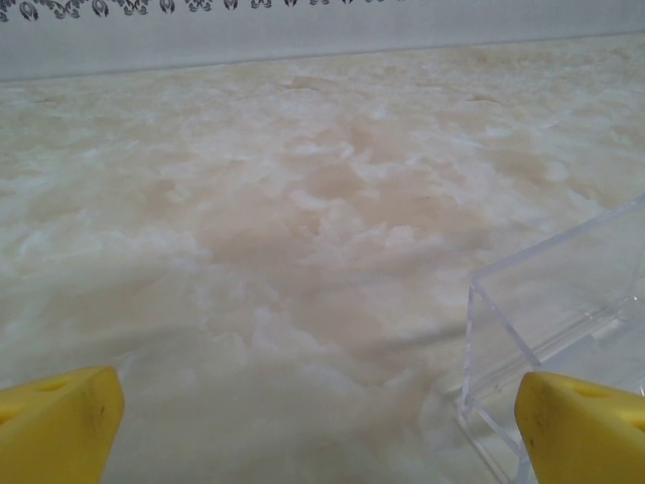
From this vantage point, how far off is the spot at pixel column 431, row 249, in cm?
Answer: The spot at pixel column 431, row 249 sits about 21.9 cm away.
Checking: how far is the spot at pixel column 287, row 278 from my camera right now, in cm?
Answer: 20.4 cm.
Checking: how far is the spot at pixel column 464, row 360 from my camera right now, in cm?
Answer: Somewhere near 17.3 cm.
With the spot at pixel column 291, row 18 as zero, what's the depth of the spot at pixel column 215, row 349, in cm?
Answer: About -22.5 cm.
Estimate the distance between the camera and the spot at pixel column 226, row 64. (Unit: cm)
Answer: Around 41.5 cm.
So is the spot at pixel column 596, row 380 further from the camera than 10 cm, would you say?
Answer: yes
